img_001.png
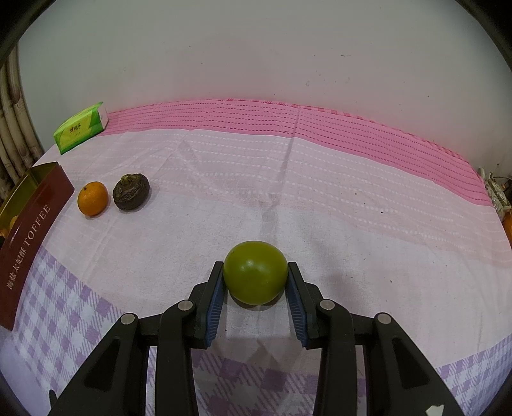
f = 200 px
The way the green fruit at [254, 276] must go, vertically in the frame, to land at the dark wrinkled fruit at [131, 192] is up.
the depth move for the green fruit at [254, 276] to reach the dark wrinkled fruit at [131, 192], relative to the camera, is farther
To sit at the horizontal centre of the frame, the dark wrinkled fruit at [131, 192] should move right.
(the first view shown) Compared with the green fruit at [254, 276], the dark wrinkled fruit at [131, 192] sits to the left in the photo.
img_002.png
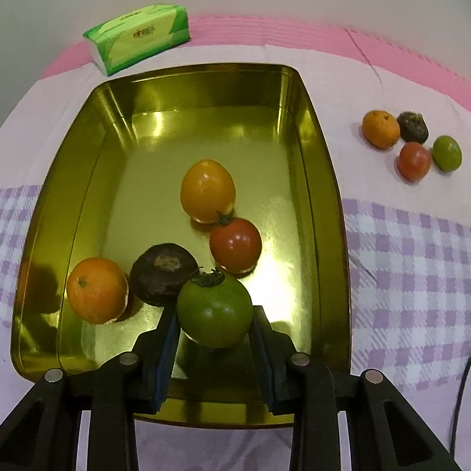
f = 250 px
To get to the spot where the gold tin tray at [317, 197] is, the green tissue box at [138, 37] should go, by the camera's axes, 16 cm to the right, 24 cm down and 9 cm back.
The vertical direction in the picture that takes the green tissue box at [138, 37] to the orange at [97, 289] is down.
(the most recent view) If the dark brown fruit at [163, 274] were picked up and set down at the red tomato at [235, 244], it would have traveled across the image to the right.
